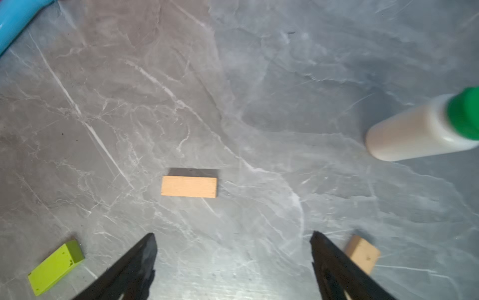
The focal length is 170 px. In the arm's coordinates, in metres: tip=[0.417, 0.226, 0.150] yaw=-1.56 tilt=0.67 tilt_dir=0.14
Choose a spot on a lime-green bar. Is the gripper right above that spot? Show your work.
Lime-green bar: pixel (65, 258)
Spot straight below the gripper: (242, 206)
Error right in the image ~ -0.231 m
Error up in the image ~ -0.062 m
Image right, in the arm's axes = (cos(yaw), sin(yaw)) = (cos(-1.56), sin(-1.56)) = (0.011, -1.000)
Image up, in the arm's axes = (-sin(yaw), cos(yaw)) = (1.000, 0.011)
Move = error right * image right + error up * image up = -0.231 * (0.011, -1.000) + (-0.062) * (1.000, 0.011) = (-0.065, 0.230) m
Goal = tip + move = (0.417, 0.226) + (-0.065, 0.230) = (0.352, 0.456) m
Length of the move = sqrt((-0.065)**2 + 0.230**2) = 0.239 m
Lined up (within 0.02 m)? 0.239 >= 0.02, so no
